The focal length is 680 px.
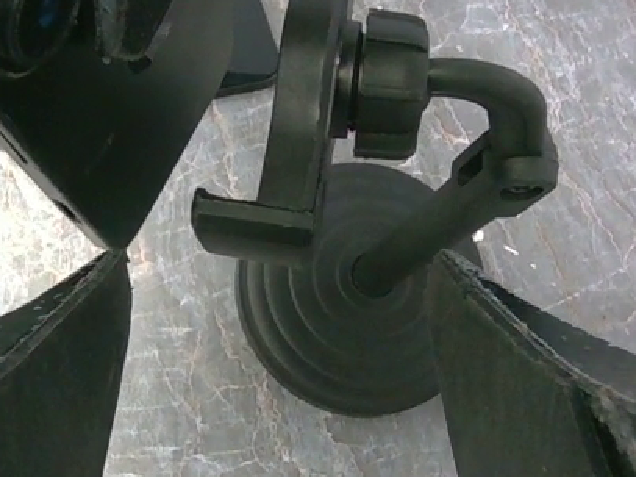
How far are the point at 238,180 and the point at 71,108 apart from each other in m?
0.20

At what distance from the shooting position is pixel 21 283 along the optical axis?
27.9cm

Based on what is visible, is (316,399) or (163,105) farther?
(316,399)

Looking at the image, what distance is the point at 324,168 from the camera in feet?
0.41

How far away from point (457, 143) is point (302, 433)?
0.527 feet

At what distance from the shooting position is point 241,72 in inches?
12.66

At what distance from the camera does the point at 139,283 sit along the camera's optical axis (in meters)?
0.29

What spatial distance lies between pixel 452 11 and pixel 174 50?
0.26 metres

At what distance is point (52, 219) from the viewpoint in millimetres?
289

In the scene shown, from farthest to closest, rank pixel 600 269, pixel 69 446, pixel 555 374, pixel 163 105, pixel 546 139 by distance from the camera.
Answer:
pixel 600 269
pixel 546 139
pixel 163 105
pixel 69 446
pixel 555 374

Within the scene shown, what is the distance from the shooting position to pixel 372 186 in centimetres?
31.9

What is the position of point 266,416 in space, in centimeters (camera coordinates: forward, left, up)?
(28.6, 2.2, -7.3)

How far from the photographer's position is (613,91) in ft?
1.23

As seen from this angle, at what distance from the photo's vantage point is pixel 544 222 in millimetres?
341

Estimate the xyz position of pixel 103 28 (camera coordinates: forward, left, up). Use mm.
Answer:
(98, 32, 31)

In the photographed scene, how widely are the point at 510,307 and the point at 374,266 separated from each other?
165 millimetres

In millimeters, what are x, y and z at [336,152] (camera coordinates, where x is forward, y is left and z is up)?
(326, -9, 42)

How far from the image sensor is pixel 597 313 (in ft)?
1.09

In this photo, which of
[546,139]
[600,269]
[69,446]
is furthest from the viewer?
[600,269]

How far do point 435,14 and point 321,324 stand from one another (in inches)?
7.27

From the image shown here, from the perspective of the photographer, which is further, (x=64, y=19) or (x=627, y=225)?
(x=627, y=225)

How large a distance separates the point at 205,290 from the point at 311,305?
0.153ft

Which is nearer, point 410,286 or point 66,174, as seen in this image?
point 66,174
